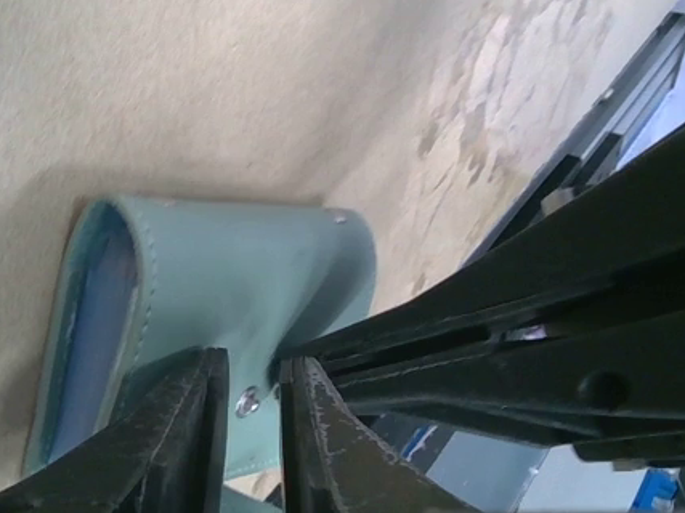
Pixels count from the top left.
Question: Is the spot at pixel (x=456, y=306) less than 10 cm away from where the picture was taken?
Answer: no

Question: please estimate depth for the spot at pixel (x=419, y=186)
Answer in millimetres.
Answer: 291 mm

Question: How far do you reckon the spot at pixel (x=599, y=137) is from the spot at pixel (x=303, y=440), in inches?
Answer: 19.2 in

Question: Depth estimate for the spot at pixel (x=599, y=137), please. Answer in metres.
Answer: 0.529 m

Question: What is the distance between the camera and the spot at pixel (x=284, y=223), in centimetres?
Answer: 18.0 cm

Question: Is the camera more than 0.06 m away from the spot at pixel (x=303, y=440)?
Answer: yes

